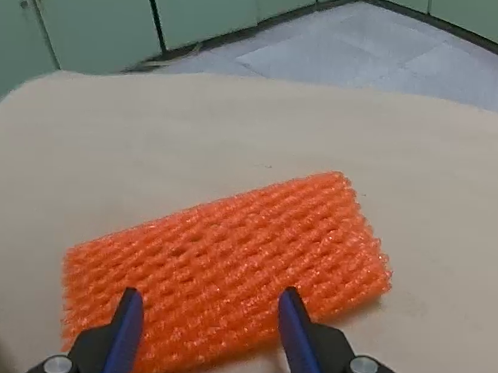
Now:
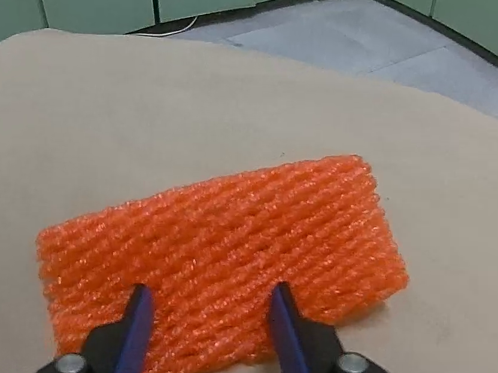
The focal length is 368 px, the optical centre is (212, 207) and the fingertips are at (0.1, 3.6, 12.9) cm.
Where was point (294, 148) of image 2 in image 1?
[286, 164]
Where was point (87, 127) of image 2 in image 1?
[100, 161]
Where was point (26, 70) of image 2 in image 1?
[42, 115]
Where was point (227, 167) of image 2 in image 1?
[228, 186]
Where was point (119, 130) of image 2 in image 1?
[128, 161]
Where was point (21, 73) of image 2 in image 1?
[38, 118]
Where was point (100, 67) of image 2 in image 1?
[107, 106]
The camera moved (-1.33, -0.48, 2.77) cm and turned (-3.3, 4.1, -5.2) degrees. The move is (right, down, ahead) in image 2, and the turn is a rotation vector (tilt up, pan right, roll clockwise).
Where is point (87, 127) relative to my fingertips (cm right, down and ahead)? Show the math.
Same point in image 1: (100, 161)
Lens distortion: too large to triangulate
Estimated depth ≈ 19.3 cm
Right of the camera ≈ -7.0 cm
Down from the camera ≈ -4.5 cm
Offset = (right, down, depth) - fingertips = (-7.0, -4.5, 19.3) - (0.1, 3.6, 12.9) = (-7.1, -8.1, 6.4) cm
Would the fingertips close on that exact spot? no
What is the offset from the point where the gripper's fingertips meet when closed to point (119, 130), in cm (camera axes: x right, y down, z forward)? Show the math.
Same point in image 1: (128, 161)
Lens distortion: too large to triangulate
Estimated depth ≈ 19.0 cm
Right of the camera ≈ -5.0 cm
Down from the camera ≈ -4.2 cm
Offset = (right, down, depth) - fingertips = (-5.0, -4.2, 19.0) - (0.1, 3.6, 12.9) = (-5.1, -7.8, 6.1) cm
Would the fingertips close on that exact spot? no
